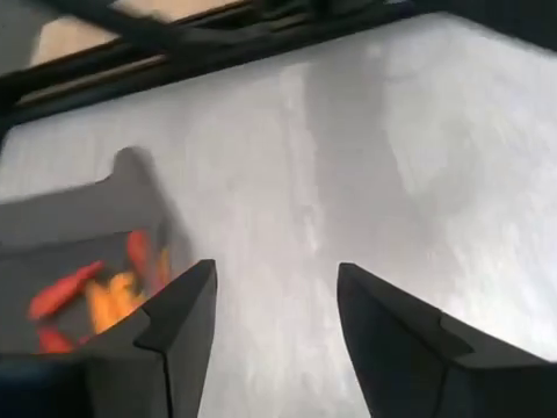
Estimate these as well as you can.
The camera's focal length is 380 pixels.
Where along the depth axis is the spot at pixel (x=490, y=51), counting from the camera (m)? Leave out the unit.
0.306
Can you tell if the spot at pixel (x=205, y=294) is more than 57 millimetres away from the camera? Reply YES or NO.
YES
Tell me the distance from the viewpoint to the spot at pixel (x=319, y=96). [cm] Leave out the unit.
31.7
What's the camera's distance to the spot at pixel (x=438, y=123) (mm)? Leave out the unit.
283
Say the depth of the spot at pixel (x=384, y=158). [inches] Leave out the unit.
10.9
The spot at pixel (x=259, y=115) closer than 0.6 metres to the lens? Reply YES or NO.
YES
